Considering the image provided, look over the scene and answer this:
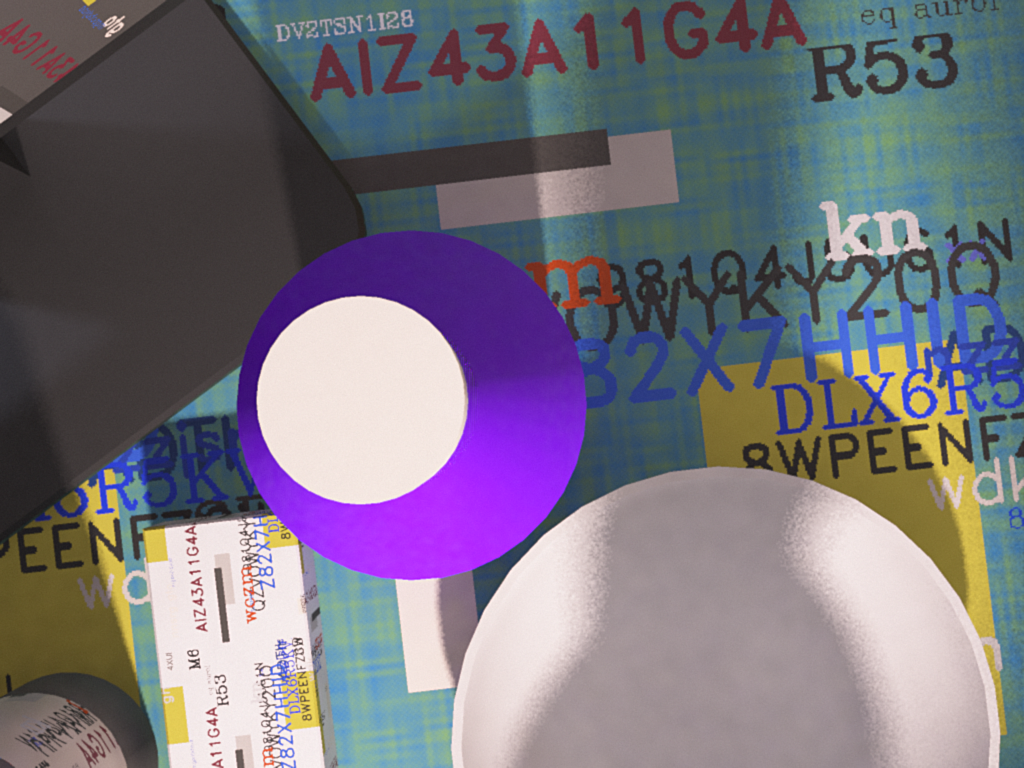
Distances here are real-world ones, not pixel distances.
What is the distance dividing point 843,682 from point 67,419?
27.0 cm

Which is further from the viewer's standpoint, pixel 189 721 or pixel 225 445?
pixel 225 445

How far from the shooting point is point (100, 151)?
1.709 ft

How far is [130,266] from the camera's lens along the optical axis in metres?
0.520

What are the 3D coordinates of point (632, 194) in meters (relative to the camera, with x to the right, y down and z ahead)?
(0.040, -0.064, 0.531)

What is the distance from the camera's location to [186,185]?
52.1cm

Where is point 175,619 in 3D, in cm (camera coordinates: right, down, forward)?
(-10.5, 7.4, 49.4)

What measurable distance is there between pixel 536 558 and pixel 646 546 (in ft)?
0.151

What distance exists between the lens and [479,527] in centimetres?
32.3

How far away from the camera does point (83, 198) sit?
0.521 metres

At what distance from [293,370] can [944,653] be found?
0.330m

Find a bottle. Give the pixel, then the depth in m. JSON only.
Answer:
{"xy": [405, 404], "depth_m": 0.228}

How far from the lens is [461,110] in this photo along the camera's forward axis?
1.743 ft

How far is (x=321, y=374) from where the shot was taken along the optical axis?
8.99 inches

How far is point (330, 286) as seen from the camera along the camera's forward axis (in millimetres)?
321

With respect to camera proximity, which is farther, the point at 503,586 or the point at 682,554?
the point at 682,554

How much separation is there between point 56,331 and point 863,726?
29.5 cm

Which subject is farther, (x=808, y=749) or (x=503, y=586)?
(x=808, y=749)
